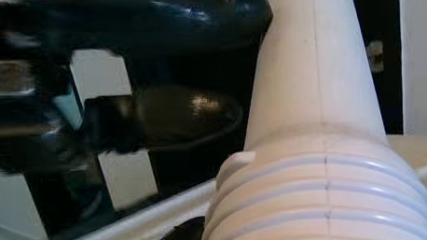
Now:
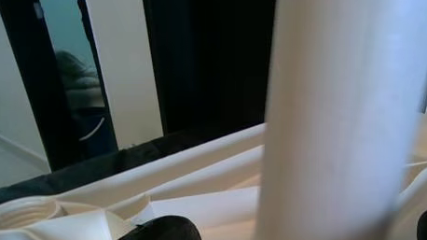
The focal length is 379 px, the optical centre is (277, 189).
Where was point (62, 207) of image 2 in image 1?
out of view
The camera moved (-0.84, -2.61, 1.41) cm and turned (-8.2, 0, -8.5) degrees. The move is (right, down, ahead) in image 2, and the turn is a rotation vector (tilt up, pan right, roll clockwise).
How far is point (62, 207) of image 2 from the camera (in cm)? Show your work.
Match in image 1: out of view, so can't triangulate
Estimated depth ≈ 26.8 cm
